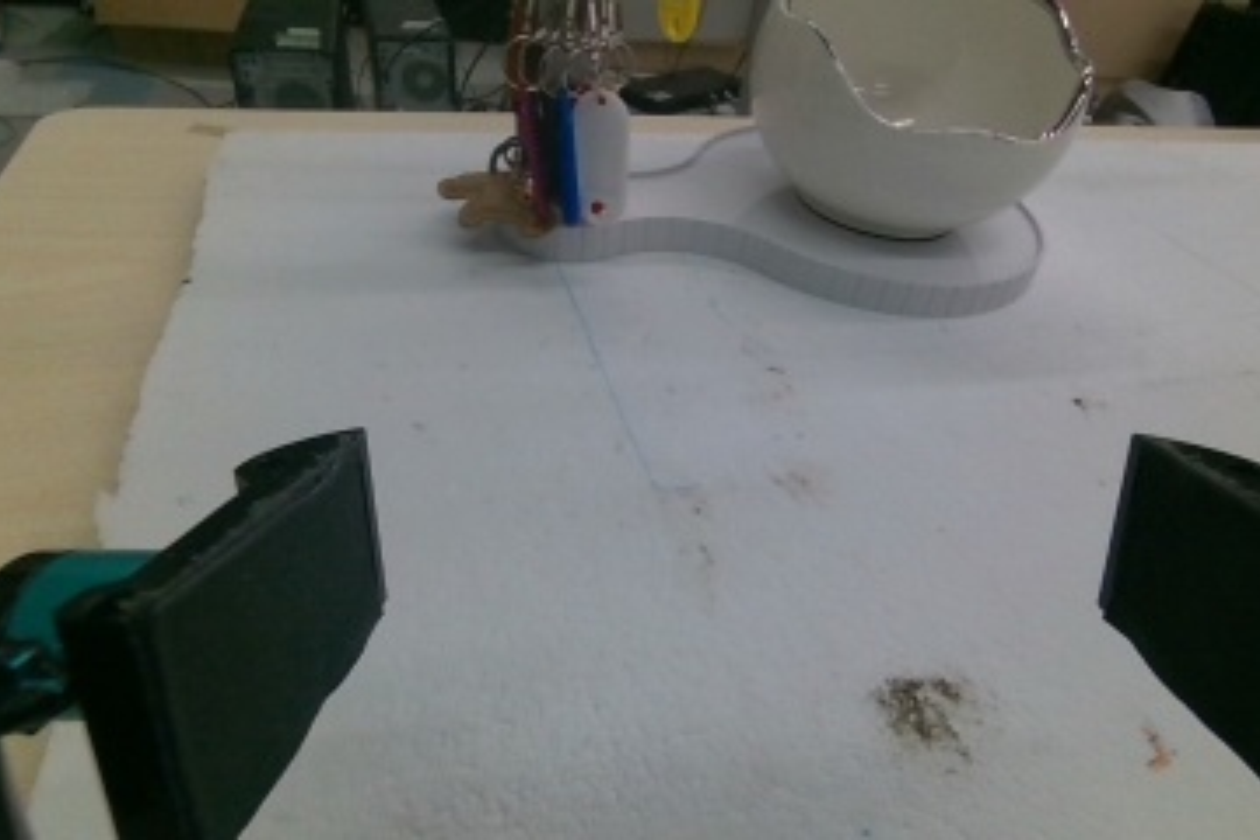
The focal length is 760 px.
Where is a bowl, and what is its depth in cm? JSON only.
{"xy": [918, 96], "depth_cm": 36.5}
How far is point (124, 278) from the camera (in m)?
0.291
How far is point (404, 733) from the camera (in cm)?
15.7
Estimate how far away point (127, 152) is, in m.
0.368
